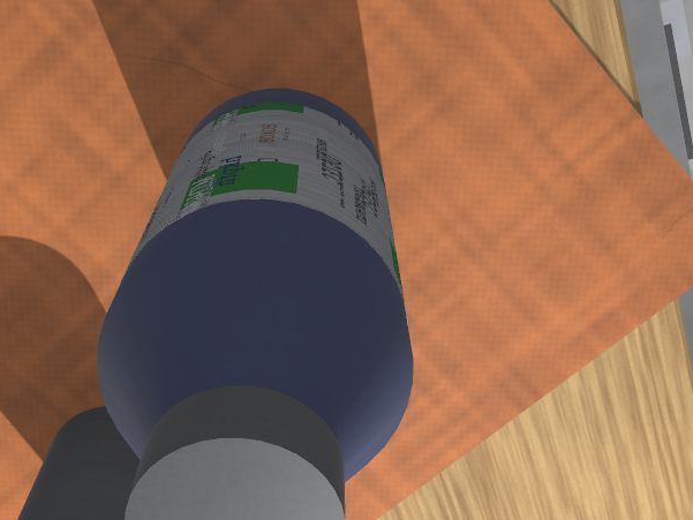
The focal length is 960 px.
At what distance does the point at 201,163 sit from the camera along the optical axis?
200 millimetres

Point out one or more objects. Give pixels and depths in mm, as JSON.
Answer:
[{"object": "bottle", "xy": [260, 325], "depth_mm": 146}, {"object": "cylinder", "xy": [82, 481], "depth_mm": 248}]

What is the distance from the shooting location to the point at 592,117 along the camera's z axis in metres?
0.249

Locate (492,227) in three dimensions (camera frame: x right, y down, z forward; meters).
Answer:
(0.040, -0.009, 0.261)

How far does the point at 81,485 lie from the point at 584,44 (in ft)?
0.558

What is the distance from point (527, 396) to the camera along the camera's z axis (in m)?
0.283

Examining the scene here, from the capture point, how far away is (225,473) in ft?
0.417

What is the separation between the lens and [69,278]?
26.5 centimetres

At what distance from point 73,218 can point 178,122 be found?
4.0 cm

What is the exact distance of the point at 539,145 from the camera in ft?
0.827

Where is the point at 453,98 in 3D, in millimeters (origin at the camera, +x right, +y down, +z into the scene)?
(27, -41, 247)

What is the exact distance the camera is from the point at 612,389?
0.285m

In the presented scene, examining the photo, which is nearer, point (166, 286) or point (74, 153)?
point (166, 286)

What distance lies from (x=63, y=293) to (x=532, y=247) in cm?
13.0

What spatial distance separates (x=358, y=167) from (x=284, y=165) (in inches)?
1.05

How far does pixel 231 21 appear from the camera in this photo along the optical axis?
0.780 ft
